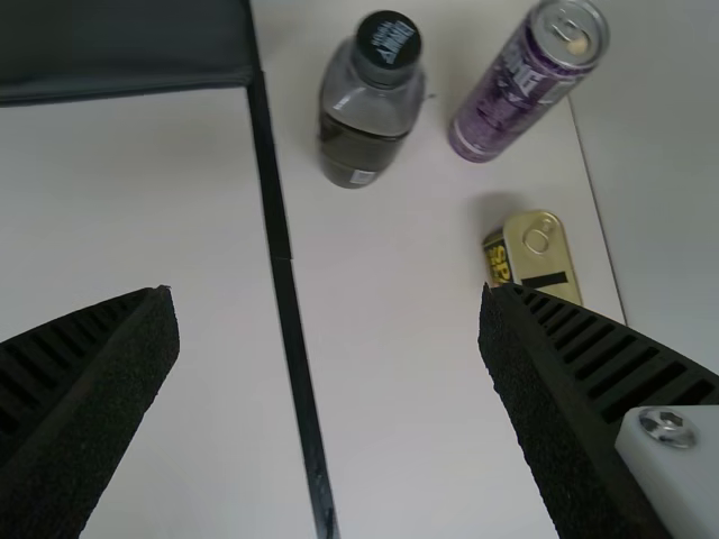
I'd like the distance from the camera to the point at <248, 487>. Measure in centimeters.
about 34.8 centimeters

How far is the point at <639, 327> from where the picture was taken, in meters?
about 0.414 meters

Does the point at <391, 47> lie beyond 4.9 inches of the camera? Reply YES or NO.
YES

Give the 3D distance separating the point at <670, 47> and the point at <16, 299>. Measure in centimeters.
about 55.7 centimeters

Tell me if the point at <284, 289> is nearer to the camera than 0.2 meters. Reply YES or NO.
NO

